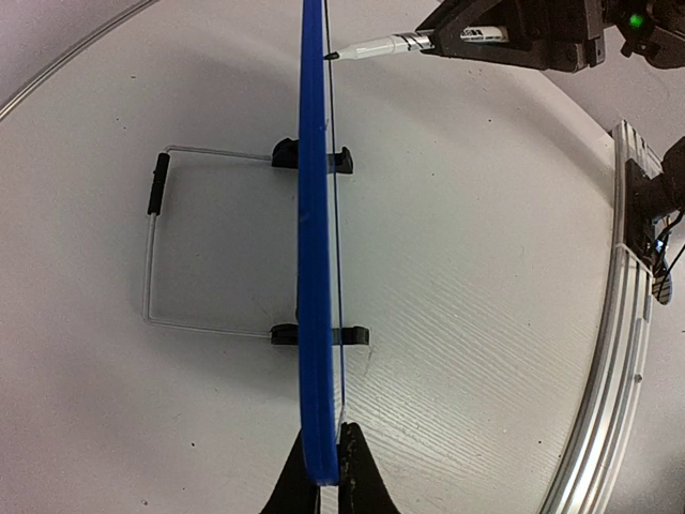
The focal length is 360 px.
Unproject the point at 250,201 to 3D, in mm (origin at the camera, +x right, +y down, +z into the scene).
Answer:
(-71, -42, 306)

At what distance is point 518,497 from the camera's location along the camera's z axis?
0.261m

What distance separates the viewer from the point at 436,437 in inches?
10.58

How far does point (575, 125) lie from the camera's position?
48.1cm

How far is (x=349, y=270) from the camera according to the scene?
30.5 centimetres

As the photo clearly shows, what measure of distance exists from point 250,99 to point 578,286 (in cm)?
42.4

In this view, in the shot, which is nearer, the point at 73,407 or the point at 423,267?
the point at 73,407

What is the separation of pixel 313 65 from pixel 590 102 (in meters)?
0.679

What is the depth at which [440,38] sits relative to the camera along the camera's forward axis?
0.158 meters

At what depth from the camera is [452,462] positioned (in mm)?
264

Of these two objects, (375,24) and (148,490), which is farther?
(375,24)

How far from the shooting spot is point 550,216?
1.271 feet

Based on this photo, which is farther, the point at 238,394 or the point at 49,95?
the point at 49,95

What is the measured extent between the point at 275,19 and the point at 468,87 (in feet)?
0.889

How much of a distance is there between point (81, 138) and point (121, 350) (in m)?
0.212

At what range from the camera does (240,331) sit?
10.48 inches

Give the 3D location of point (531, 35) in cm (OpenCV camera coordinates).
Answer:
(11.6, -12.6, 16.7)

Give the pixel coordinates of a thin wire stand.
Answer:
(149, 269)
